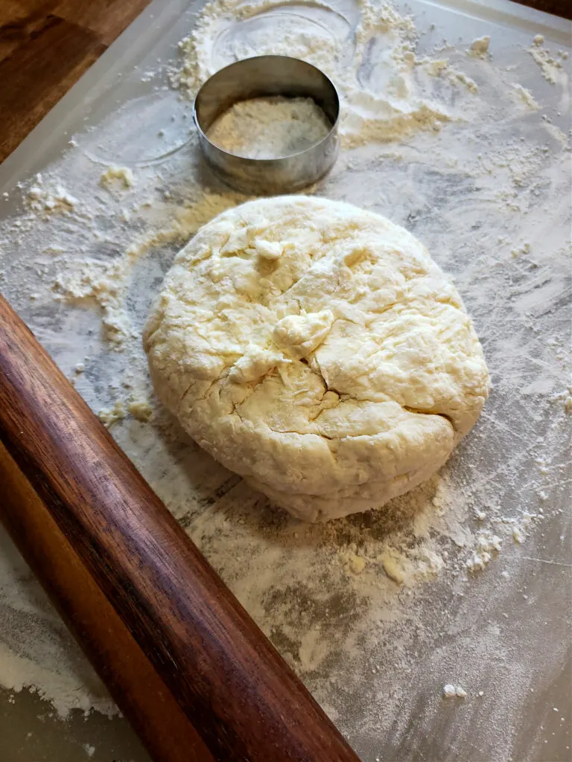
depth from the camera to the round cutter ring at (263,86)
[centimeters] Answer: 43.9 cm.
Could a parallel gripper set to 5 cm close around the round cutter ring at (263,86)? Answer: No.
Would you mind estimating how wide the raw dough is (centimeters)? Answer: 13.6 cm.
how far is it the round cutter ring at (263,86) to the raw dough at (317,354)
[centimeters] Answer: 19.5 cm.
